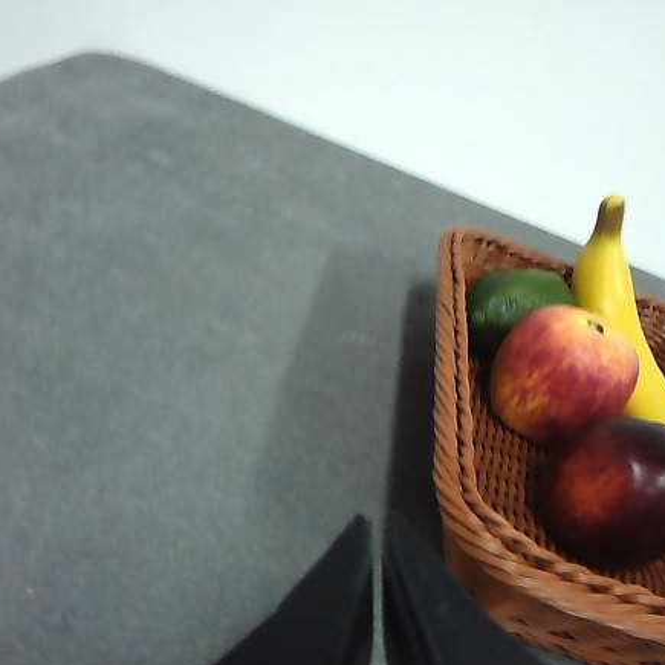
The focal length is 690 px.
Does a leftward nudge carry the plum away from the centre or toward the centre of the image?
Toward the centre.
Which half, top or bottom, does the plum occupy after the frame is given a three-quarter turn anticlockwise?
Bottom.
